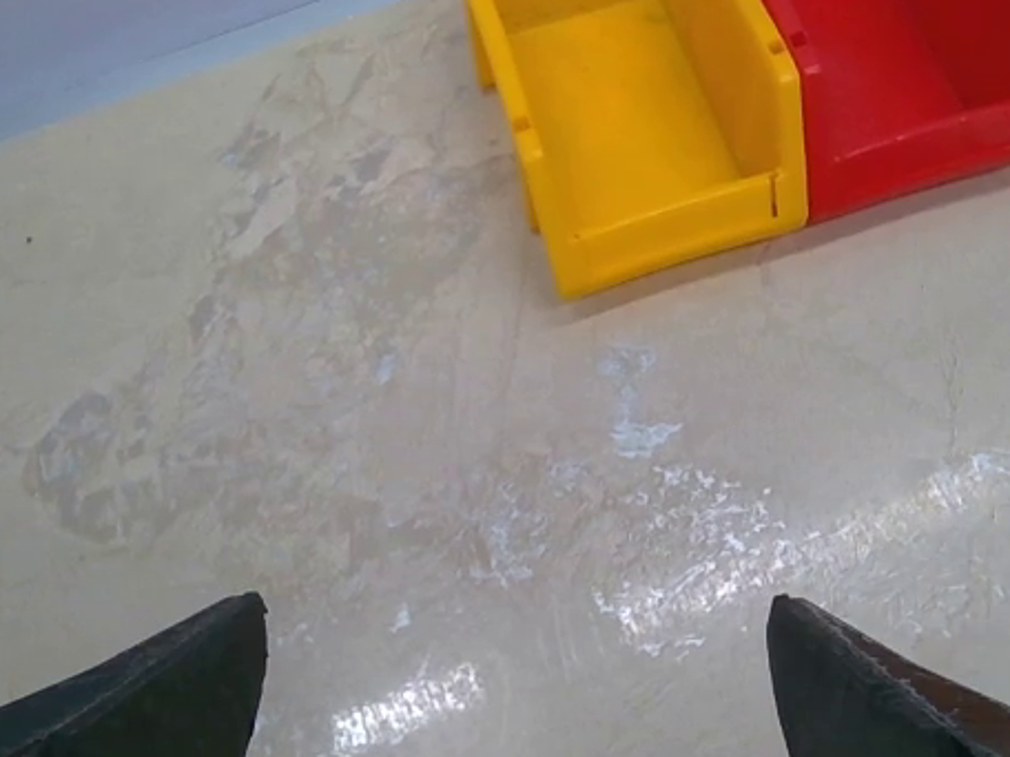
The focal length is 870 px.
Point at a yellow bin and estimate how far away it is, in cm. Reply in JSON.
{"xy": [632, 54], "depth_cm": 45.7}
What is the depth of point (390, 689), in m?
0.37
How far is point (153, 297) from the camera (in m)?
0.43
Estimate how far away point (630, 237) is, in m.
0.38
